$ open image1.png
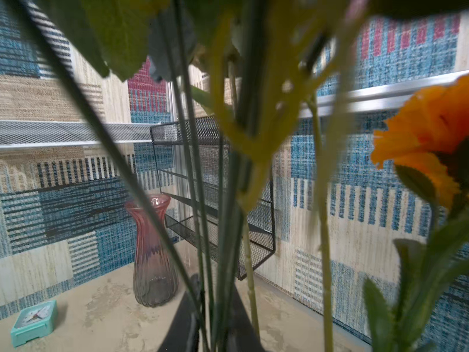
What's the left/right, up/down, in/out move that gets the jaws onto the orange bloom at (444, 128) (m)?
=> The orange bloom at (444, 128) is 0.112 m right, 0.064 m up and 0.030 m forward.
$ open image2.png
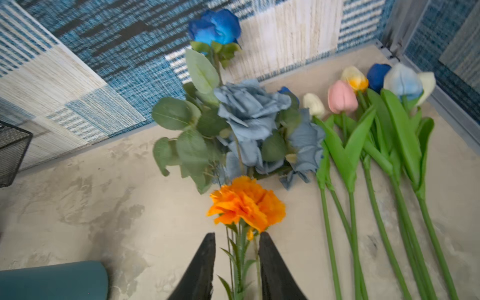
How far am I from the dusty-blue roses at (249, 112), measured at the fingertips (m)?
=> It's 0.134 m.
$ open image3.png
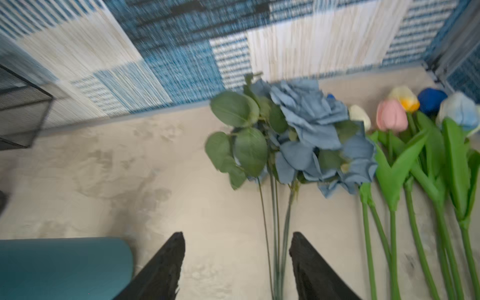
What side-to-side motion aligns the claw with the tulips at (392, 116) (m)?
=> Close to 0.219 m right.
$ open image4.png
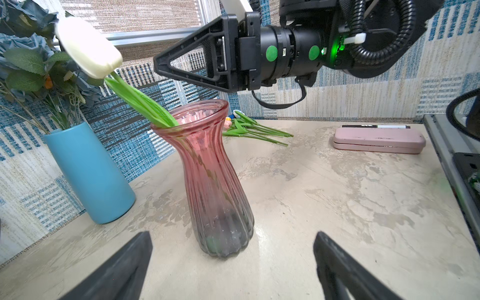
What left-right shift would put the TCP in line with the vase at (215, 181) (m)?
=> 0.018 m left to line up with the vase at (215, 181).
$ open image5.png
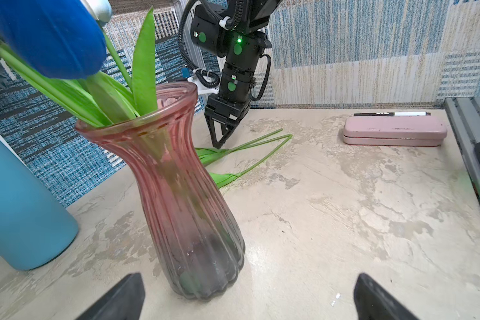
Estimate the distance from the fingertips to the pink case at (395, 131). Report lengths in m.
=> Looks like 0.438 m.
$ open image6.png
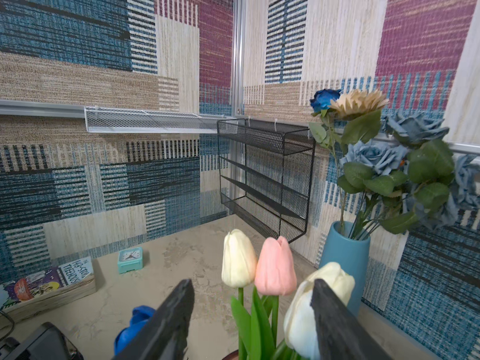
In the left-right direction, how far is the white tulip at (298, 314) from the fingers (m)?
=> My estimate is 0.031 m right.
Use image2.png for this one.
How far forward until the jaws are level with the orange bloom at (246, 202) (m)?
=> The orange bloom at (246, 202) is 0.046 m ahead.
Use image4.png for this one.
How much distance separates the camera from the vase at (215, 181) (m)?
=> Looks like 0.222 m.
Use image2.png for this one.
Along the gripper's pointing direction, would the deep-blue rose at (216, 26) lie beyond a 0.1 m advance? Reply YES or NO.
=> YES
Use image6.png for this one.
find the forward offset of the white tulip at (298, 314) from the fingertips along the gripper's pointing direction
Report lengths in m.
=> Roughly 0.020 m ahead of the tips.
